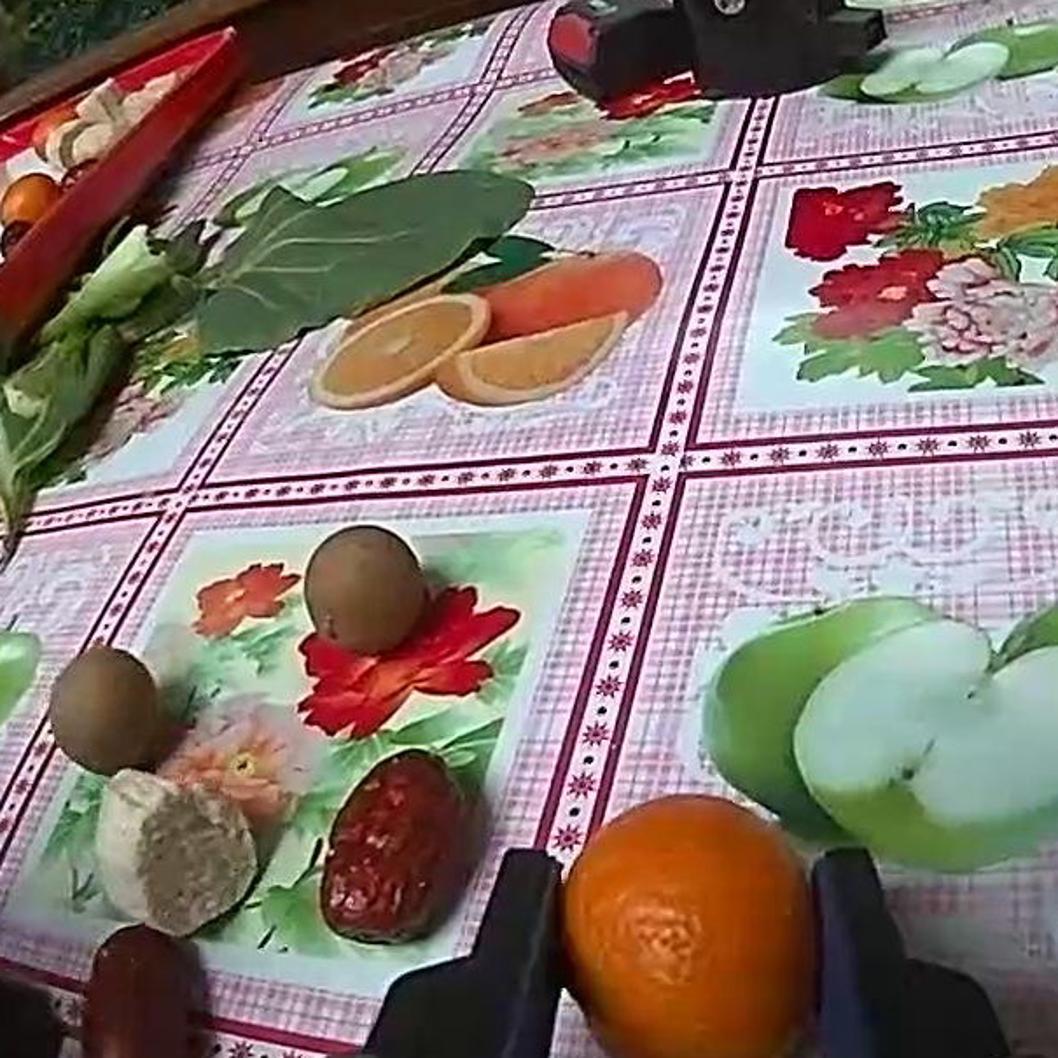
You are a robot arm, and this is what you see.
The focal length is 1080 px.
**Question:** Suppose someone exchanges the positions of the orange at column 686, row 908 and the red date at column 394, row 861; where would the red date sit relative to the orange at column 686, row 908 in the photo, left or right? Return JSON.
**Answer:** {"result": "right"}

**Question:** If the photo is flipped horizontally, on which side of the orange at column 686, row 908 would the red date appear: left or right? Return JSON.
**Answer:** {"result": "right"}

